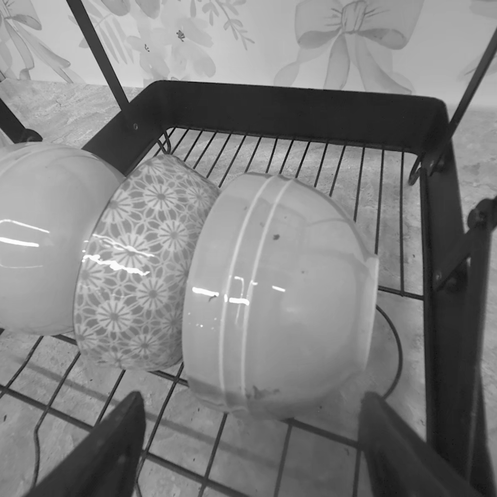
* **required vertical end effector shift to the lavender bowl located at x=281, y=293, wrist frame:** up 32 millimetres
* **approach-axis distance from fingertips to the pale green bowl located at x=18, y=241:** 59 millimetres
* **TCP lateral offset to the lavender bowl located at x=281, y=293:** right 11 millimetres
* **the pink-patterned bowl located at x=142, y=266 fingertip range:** 64 millimetres
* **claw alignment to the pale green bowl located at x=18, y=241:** left 109 millimetres, up 31 millimetres
